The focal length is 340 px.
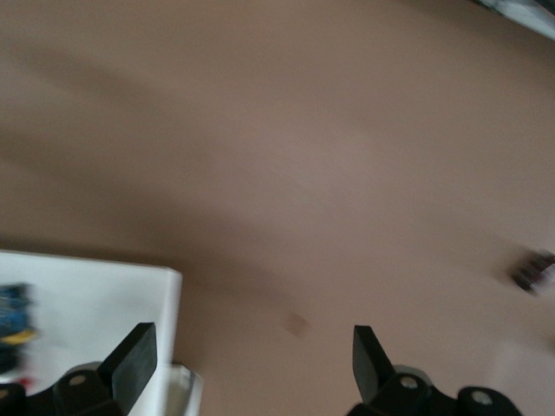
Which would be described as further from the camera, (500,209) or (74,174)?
(500,209)

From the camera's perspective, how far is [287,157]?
405 millimetres

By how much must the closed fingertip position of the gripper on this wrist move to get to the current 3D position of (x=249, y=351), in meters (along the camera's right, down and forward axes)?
(-0.027, 0.116, 0.251)

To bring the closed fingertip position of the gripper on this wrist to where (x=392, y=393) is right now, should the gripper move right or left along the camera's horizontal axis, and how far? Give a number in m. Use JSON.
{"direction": "right", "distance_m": 0.044}

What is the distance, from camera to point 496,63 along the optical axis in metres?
0.42

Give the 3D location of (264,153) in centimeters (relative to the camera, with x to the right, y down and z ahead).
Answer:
(-1.8, -6.6, 40.2)

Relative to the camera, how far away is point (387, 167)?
1.367 feet

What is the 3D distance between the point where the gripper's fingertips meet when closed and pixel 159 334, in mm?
164

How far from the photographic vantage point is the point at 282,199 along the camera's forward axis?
407mm

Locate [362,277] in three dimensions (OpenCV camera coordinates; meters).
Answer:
(0.104, 0.086, 0.422)

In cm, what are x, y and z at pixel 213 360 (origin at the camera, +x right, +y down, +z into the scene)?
(-8.1, 18.6, 41.1)

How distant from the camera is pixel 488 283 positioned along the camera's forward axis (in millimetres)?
438

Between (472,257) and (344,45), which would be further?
(472,257)

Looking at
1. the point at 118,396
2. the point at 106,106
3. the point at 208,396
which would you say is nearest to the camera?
the point at 118,396

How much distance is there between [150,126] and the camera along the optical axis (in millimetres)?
388

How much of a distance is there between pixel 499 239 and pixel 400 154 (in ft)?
0.58

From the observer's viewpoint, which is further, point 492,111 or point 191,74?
point 492,111

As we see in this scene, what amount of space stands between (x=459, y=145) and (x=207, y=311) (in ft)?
1.24

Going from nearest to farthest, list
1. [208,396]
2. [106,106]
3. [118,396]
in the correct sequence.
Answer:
[118,396] < [106,106] < [208,396]

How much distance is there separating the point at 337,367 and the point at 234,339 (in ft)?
0.45

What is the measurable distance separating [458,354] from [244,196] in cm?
35.1

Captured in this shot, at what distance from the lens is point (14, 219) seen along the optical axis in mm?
379

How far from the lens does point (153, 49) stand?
0.38 m

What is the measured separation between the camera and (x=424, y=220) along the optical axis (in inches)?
16.74

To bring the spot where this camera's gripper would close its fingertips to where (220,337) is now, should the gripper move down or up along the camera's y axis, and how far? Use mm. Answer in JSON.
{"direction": "down", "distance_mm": 98}

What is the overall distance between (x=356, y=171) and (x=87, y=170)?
12.52 inches

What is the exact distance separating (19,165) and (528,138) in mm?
622
